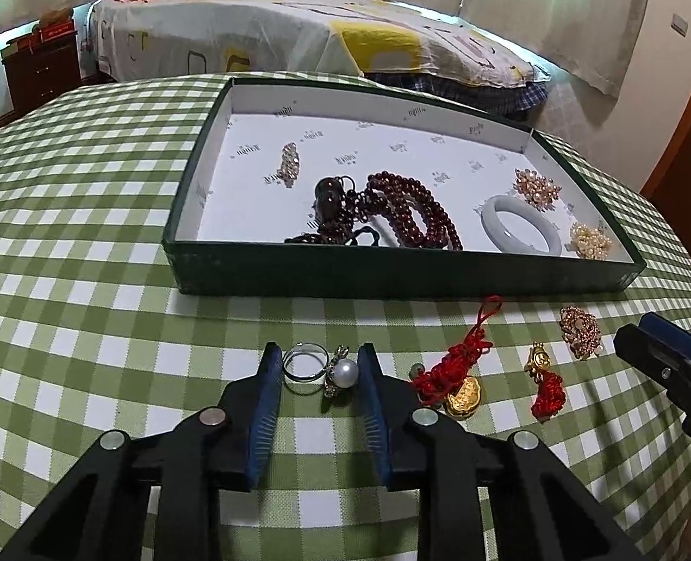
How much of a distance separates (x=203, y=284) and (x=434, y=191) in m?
0.17

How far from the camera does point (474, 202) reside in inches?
9.36

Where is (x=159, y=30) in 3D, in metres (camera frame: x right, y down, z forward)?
(-0.516, -0.715, 0.639)

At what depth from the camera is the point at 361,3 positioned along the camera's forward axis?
1.05 m

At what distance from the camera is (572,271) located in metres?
0.17

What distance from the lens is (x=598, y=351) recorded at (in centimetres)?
17.0

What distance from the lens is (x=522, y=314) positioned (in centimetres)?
17.6

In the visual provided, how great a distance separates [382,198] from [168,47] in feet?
2.86

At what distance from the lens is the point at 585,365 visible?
0.527ft

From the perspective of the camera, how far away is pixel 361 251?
0.13 metres

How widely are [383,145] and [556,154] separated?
19.7 cm

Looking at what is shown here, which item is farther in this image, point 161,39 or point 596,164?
point 596,164

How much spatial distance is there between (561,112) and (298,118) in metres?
1.66

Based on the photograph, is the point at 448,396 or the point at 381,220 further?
the point at 381,220

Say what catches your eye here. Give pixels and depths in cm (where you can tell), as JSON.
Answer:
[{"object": "gold ingot", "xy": [455, 374], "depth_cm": 13.3}, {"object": "silver pearl ring", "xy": [321, 370]}, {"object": "green checked cloth", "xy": [49, 328], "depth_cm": 11.1}, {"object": "nightstand", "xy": [41, 65]}, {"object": "red tassel", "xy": [547, 383], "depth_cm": 14.0}, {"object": "green tray", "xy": [375, 277], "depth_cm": 14.8}]

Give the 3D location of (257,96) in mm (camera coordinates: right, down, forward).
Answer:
(-76, -164, 258)

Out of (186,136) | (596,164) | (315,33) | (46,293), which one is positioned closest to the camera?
(46,293)

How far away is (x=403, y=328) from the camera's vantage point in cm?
15.5
